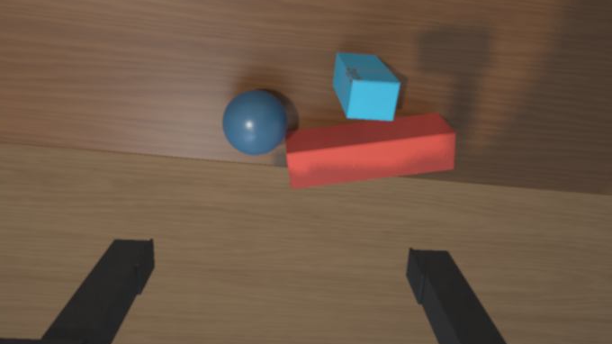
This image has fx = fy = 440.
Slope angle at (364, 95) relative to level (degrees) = 0 deg
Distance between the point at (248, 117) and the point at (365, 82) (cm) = 7 cm
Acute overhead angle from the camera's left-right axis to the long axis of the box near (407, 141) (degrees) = 6 deg
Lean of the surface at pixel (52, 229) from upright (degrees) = 90 deg
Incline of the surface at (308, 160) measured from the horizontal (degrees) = 0 deg
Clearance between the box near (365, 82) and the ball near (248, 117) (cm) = 3 cm
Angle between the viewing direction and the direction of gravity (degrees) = 30 deg
